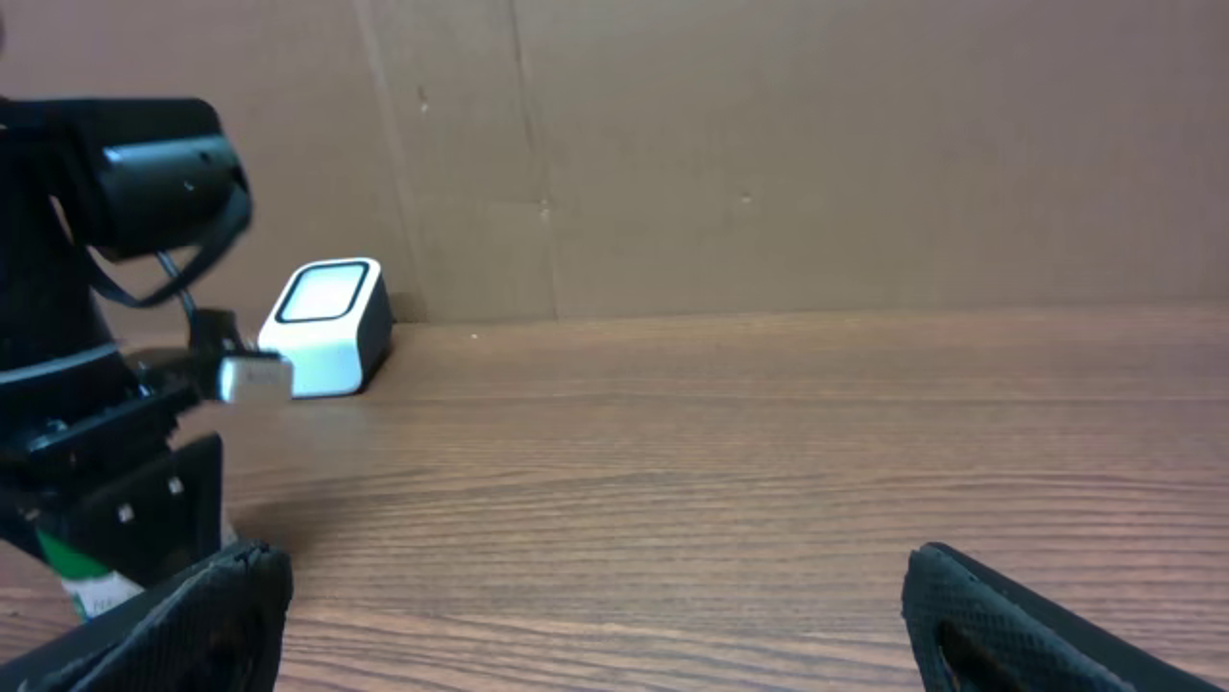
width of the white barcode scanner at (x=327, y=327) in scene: 4 in.
